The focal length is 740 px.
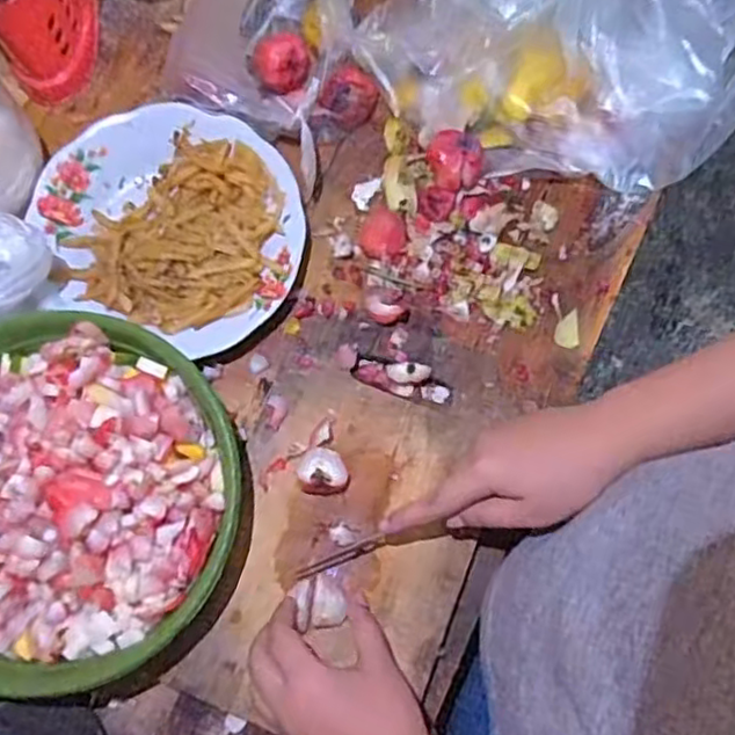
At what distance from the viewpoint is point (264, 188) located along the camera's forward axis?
57.8 centimetres

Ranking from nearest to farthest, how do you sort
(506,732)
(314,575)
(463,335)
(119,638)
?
(506,732) → (119,638) → (314,575) → (463,335)

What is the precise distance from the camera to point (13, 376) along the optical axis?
518mm

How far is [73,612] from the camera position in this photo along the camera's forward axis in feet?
1.555

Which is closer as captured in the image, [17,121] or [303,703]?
[303,703]

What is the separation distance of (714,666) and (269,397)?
0.373m

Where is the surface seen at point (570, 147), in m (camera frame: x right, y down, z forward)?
(0.159, -0.173, 0.588)

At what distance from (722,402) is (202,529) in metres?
0.319

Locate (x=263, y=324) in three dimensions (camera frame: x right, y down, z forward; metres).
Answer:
(-0.078, -0.033, 0.556)

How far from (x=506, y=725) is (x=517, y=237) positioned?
35.7 cm

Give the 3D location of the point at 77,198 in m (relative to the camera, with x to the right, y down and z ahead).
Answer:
(-0.234, -0.136, 0.591)

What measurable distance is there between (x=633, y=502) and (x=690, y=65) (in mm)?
324

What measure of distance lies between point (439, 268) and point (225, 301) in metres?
0.170

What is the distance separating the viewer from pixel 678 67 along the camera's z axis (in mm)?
525

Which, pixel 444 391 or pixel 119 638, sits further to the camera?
pixel 444 391

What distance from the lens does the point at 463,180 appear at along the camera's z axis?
0.599m

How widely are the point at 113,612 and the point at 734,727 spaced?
37.3cm

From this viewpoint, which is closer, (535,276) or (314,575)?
(314,575)

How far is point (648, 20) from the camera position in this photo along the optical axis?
1.705 feet

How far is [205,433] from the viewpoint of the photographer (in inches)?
19.76

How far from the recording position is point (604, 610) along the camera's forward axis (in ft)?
1.178

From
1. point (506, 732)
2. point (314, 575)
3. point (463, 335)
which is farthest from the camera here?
point (463, 335)

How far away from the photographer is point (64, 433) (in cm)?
47.2
